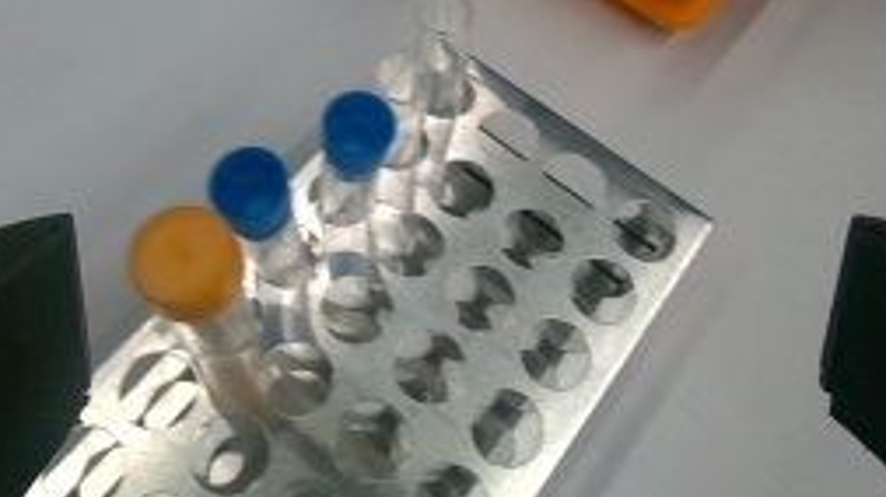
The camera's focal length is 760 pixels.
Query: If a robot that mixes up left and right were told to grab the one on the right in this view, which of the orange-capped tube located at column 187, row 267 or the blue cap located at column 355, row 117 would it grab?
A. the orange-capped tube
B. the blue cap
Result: A
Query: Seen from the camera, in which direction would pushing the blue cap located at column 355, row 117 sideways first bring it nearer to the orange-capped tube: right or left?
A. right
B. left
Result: B
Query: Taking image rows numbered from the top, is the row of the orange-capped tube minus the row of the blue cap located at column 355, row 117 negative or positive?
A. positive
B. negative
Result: A
